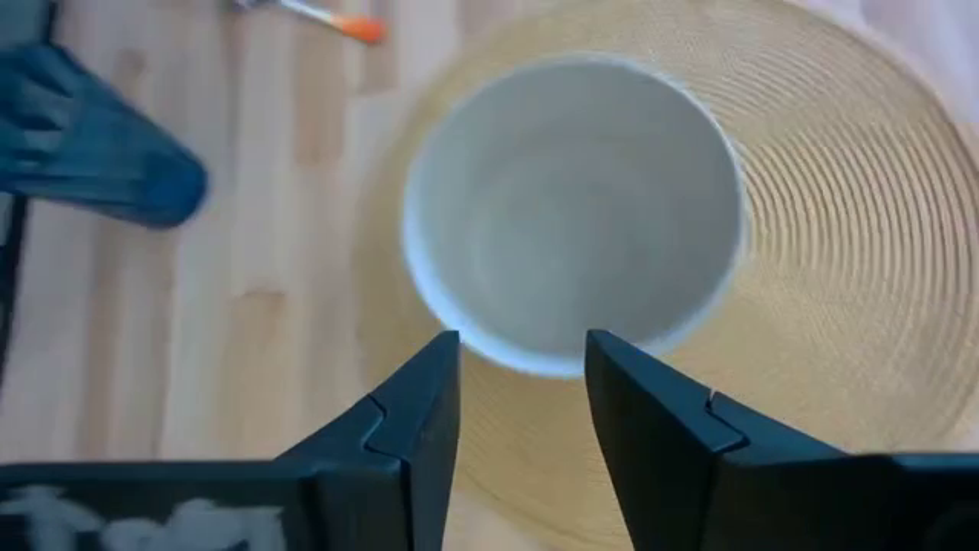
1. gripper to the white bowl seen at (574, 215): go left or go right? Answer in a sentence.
Horizontally, the white bowl seen at (574, 215) is offset from the gripper to the right.
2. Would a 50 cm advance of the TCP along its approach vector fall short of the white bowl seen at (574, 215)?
no
